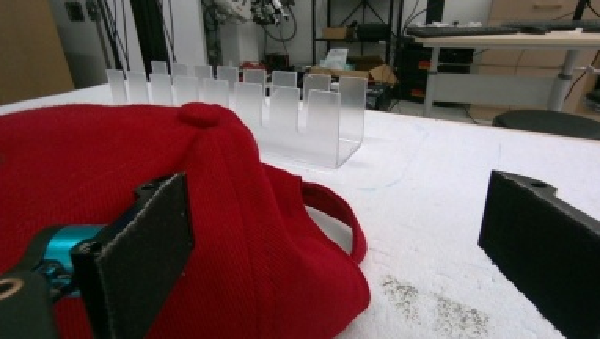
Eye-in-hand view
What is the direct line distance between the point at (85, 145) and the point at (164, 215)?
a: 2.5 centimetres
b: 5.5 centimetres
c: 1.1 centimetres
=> b
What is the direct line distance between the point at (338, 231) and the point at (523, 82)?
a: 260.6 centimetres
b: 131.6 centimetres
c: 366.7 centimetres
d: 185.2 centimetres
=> d
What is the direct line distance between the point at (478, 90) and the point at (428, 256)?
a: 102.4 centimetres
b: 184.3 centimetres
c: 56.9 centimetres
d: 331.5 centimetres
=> b
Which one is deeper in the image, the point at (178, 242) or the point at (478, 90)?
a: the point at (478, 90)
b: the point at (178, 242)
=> a
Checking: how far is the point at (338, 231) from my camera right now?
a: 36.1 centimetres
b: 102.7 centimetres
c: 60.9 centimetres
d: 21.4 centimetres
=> d
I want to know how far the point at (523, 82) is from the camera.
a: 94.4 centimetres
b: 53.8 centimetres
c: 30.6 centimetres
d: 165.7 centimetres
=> d
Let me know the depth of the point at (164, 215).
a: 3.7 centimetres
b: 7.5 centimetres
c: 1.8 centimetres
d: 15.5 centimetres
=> b
